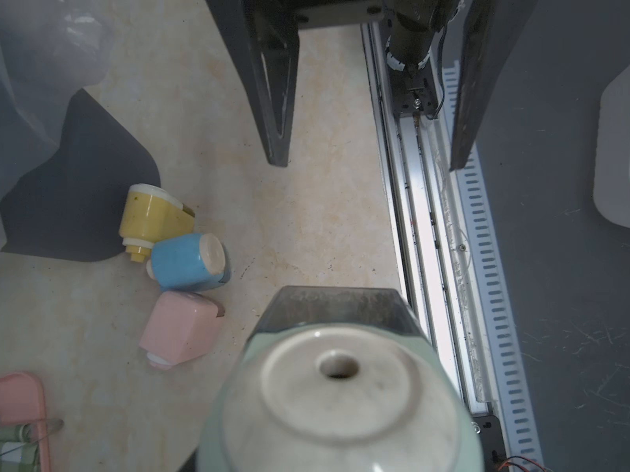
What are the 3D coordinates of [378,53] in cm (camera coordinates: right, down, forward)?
(10.4, -27.5, 43.5)

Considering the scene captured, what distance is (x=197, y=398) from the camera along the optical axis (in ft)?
1.130

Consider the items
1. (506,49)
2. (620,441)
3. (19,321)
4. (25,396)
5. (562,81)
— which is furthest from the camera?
(562,81)

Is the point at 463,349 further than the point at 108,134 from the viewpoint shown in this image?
Yes

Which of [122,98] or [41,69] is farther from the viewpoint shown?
[122,98]

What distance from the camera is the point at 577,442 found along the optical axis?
0.303m

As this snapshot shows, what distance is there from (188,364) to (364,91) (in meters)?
0.457

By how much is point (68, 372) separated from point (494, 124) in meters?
0.693

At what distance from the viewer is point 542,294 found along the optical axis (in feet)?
1.130

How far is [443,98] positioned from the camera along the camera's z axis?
1.363 ft

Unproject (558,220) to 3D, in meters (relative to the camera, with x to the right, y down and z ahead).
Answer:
(0.351, -0.021, 0.365)

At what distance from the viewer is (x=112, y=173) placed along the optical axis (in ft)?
1.028

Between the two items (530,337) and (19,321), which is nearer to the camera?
(530,337)

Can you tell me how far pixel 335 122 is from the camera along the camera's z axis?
420mm

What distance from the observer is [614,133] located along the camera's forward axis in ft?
1.164

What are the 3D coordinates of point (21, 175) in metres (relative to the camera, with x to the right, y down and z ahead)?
(-0.214, -0.041, 0.207)

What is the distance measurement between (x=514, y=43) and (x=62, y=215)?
14.57 inches

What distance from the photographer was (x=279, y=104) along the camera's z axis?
0.146m

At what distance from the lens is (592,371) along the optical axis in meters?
0.319

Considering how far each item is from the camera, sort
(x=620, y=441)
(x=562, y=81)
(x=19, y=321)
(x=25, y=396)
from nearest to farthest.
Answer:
(x=620, y=441)
(x=25, y=396)
(x=19, y=321)
(x=562, y=81)

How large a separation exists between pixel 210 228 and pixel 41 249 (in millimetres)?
171

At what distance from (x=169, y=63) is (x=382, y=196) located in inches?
15.92

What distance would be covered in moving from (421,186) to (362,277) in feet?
0.515
